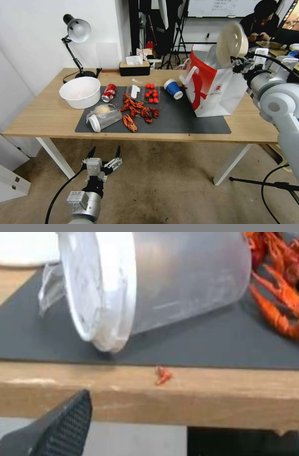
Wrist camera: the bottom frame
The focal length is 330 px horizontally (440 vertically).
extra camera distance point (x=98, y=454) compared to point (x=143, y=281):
99.6 centimetres
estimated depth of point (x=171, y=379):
23.0 centimetres
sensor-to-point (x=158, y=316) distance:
24.6 centimetres
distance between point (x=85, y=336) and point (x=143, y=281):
5.7 centimetres
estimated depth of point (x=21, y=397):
24.4 centimetres
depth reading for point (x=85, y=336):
24.8 centimetres
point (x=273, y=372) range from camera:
22.7 centimetres
